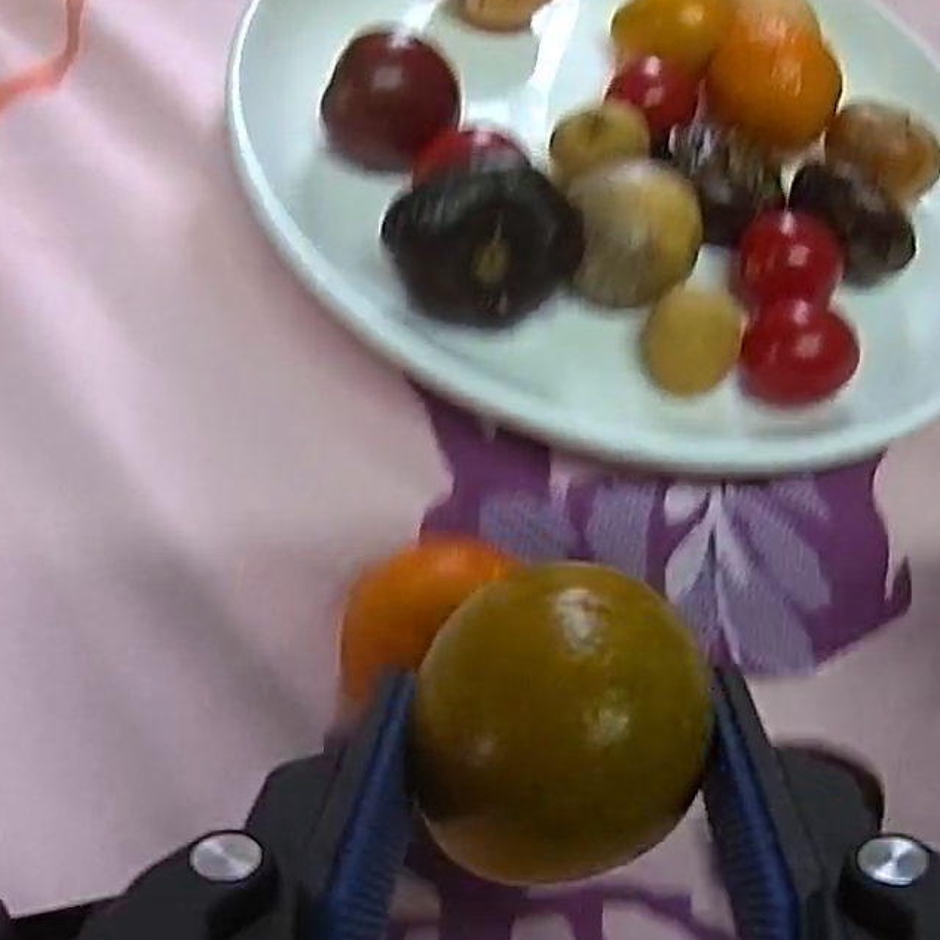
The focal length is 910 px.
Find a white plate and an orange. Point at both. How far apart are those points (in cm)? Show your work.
White plate: at (278, 43), depth ≈ 24.4 cm
Orange: at (403, 600), depth ≈ 17.6 cm
Gap across the image ≈ 16.0 cm
Depth gap = 24.4 − 17.6 = 6.8 cm
Total distance = √(gap across the image² + depth gap²) = √(16.0² + 6.8²) = 17.4 cm
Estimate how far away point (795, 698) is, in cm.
21.9
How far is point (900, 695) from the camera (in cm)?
22.5
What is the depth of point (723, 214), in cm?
25.4
